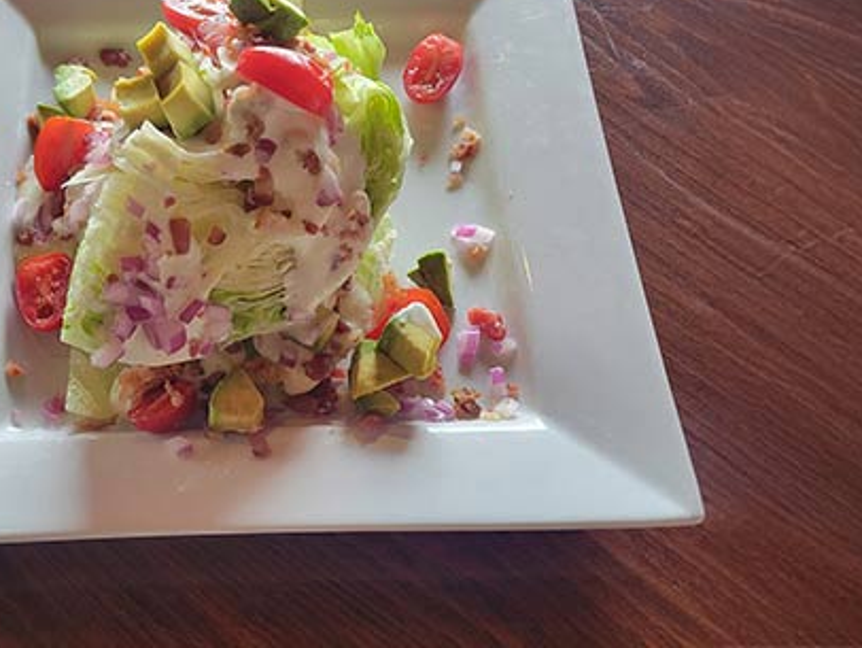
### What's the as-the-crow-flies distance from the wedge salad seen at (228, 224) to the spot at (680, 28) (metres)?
My estimate is 0.247 metres.

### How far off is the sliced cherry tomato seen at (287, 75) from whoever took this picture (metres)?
0.356 metres.

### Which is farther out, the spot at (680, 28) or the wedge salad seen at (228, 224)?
the spot at (680, 28)

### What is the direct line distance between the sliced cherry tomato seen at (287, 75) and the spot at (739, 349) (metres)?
Best guess: 0.196 metres.

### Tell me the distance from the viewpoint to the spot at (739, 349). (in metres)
It's 0.411 metres away.

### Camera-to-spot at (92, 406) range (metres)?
I'd say 0.391 metres.

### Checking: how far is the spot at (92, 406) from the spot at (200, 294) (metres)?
I get 0.057 metres.

